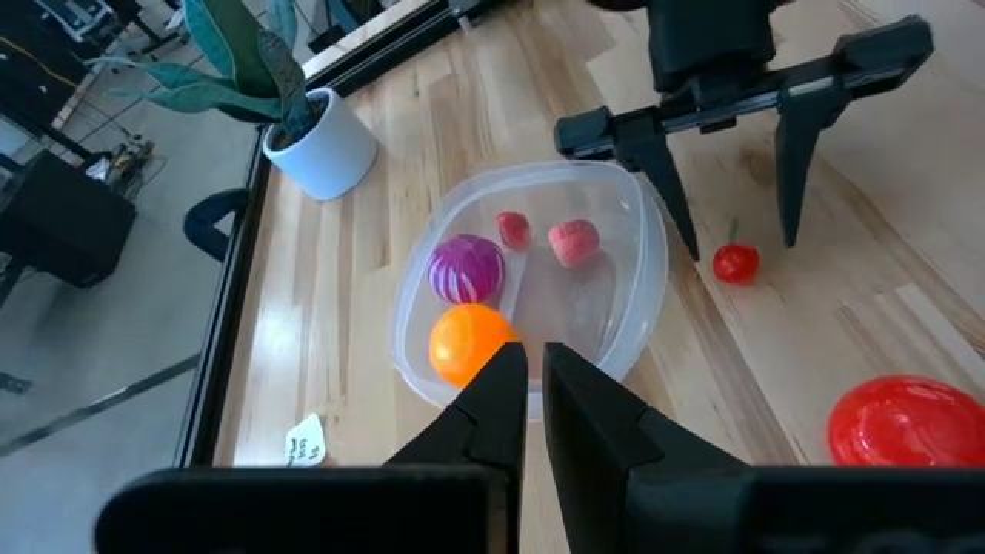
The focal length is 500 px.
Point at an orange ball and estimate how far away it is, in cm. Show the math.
Pixel: (473, 331)
Opposite edges: (434, 367), (497, 312)
Apparent size = √((497 - 434)² + (367 - 312)²) = 84 px
Actual size ≈ 5.1 cm
Distance = focal length · actual size / apparent size = 500 · 5.1 / 84 = 30.4 cm
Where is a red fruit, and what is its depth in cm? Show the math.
Pixel: (573, 236)
Opposite edges: (567, 221), (584, 263)
Apparent size = √((584 - 567)² + (263 - 221)²) = 45 px
Actual size ≈ 2.9 cm
Distance = focal length · actual size / apparent size = 500 · 2.9 / 45 = 32.2 cm
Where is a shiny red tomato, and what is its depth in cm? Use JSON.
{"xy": [908, 422], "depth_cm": 18.6}
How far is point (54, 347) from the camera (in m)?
2.83
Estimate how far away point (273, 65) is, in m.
0.42
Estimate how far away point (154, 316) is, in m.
2.46
